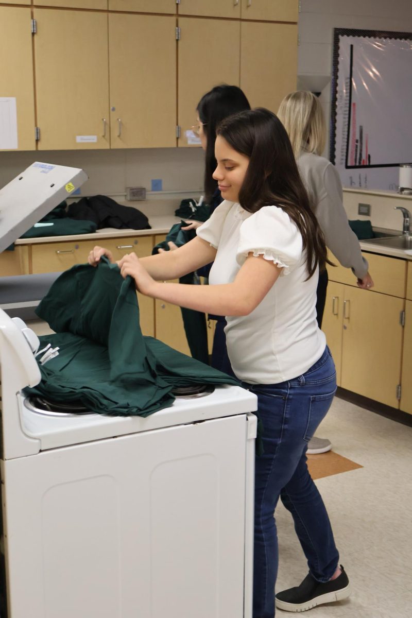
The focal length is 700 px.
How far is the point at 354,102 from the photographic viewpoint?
5.57 meters

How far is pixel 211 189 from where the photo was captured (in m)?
2.35

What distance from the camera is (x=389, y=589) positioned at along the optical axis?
2.34m

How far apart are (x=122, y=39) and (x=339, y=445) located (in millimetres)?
2743

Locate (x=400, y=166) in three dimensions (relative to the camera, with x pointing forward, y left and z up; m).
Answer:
(4.13, -1.14, 0.84)

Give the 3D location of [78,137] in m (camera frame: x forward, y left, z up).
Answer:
(4.33, 0.79, 1.06)

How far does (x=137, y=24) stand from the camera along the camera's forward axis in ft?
14.3

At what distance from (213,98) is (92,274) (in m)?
0.91

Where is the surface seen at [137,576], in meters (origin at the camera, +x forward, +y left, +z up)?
(1.49, 0.15, -0.57)

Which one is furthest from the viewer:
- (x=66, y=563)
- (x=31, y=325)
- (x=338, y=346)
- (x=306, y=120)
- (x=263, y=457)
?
(x=338, y=346)

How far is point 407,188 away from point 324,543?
250 cm

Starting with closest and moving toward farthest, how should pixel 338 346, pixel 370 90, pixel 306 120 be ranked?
pixel 306 120, pixel 338 346, pixel 370 90

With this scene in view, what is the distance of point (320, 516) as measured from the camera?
209 cm

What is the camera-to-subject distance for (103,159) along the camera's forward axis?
4.84 m

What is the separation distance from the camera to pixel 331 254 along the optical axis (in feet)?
13.1

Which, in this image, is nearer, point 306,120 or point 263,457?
point 263,457

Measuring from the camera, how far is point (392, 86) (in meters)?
5.76

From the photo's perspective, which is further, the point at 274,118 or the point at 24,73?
the point at 24,73

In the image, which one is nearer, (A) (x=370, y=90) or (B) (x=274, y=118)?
(B) (x=274, y=118)

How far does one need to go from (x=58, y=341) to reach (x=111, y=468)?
0.48 metres

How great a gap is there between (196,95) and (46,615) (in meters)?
3.81

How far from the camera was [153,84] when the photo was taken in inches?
176

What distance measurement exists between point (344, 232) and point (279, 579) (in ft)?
4.23
